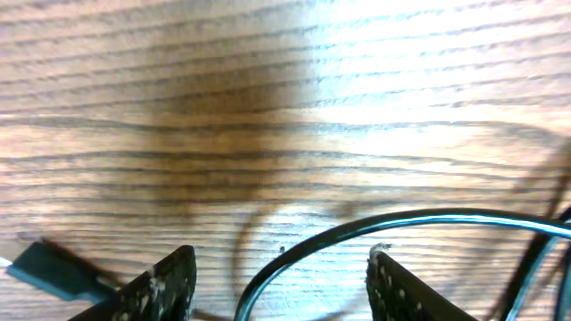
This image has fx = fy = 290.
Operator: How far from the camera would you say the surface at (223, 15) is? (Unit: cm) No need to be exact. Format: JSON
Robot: {"result_cm": 9}
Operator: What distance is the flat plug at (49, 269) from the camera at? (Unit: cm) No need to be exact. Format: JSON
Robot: {"result_cm": 10}
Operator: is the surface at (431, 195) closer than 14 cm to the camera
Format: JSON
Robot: {"result": true}
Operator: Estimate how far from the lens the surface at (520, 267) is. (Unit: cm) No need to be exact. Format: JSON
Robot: {"result_cm": 12}
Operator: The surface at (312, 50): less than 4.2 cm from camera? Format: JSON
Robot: {"result": false}
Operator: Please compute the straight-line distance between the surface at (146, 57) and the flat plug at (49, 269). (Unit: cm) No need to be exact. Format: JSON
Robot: {"result_cm": 8}
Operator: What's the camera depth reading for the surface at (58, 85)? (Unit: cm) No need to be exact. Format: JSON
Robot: {"result_cm": 9}
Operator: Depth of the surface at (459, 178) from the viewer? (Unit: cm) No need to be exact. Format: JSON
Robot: {"result_cm": 11}
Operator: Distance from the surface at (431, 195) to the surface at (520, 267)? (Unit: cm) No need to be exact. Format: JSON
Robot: {"result_cm": 5}
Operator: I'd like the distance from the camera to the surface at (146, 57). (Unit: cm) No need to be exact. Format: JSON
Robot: {"result_cm": 9}
